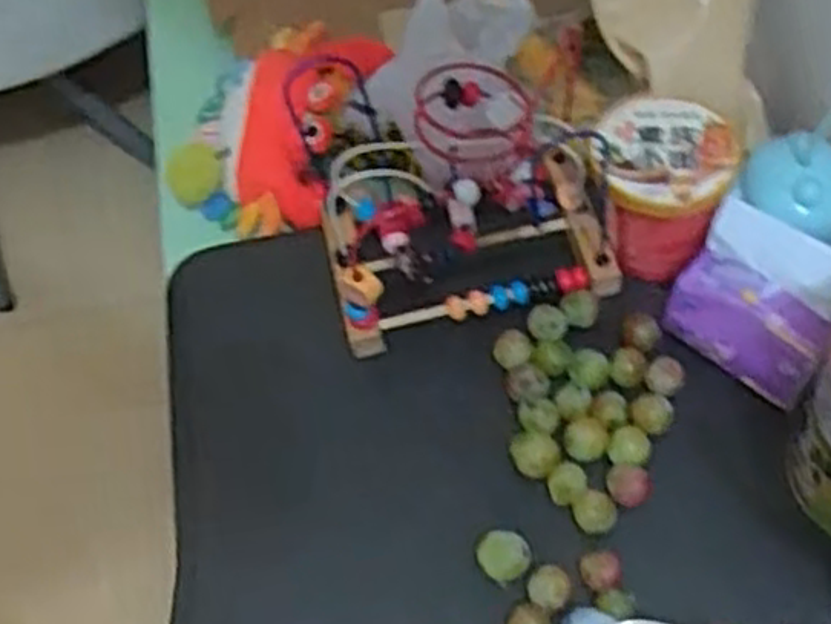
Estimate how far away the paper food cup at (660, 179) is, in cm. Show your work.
Edges: (661, 97), (661, 286)
Actual size ≈ 15.2 cm
Size in pixels = 286 − 97 = 189 px
Focal length ≈ 1010 px
Distance = focal length × actual size ÷ size in pixels = 1010 × 15.2 ÷ 189 = 81.2 cm
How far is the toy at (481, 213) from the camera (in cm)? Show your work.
Edges: (319, 211), (609, 211)
Actual size ≈ 22.1 cm
Size in pixels = 609 − 319 = 290 px
Distance = focal length × actual size ÷ size in pixels = 1010 × 22.1 ÷ 290 = 77.0 cm
